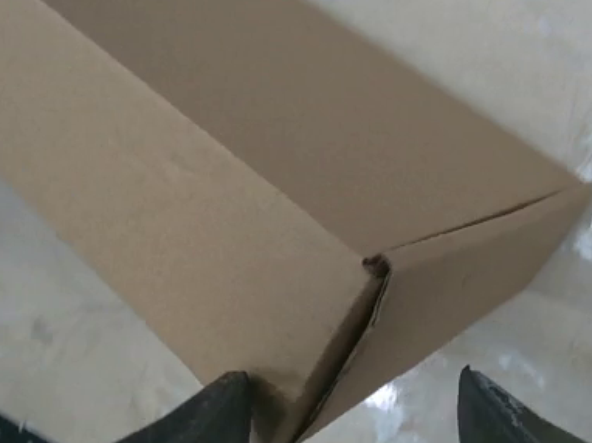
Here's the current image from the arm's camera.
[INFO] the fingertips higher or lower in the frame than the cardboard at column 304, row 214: lower
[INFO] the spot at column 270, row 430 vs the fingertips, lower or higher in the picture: lower
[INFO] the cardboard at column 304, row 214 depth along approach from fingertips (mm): 18
